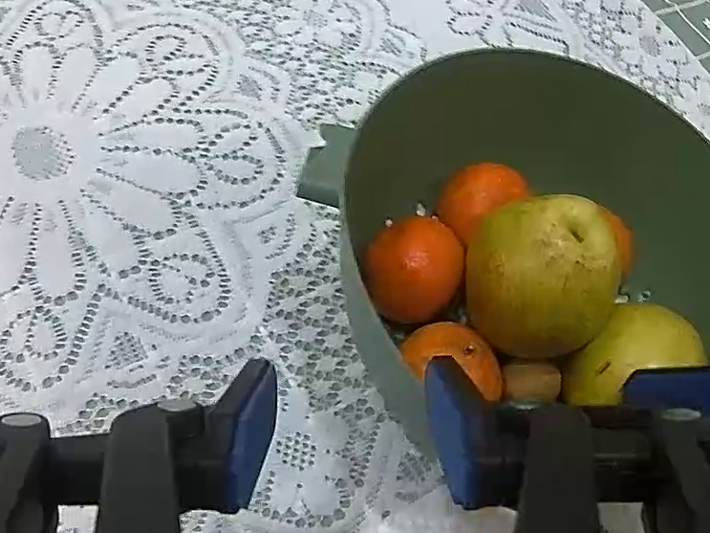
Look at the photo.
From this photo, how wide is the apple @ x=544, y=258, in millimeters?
Maybe 60 mm.
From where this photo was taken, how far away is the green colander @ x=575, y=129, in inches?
About 13.1 in from the camera.
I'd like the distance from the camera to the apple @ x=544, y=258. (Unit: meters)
0.249 m or so.
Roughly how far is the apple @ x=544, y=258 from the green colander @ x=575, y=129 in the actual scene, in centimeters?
It's about 10.8 cm.
